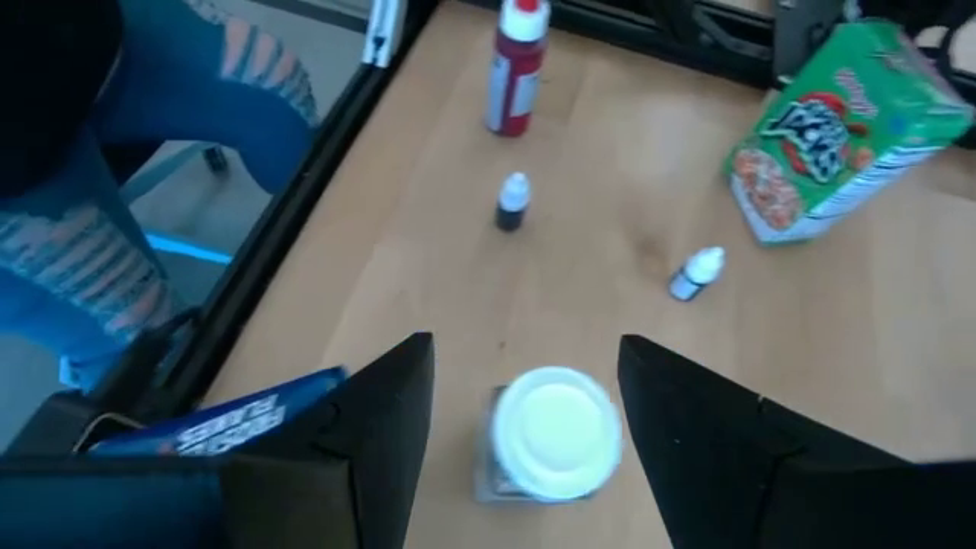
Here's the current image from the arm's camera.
Prompt: I need the actual distance from the white-lidded jar at pixel (557,432) to the small red bottle at pixel (523,23), not the on-screen one. [inches] Just the number.
Response: 9.4

Prompt: Does the white-lidded jar at pixel (557,432) fit in 0.84 inches of space side to side?
Response: No.

Prompt: How far back from the lens is the small red bottle at pixel (523,23) (inches)? Just the number.
Response: 11.6

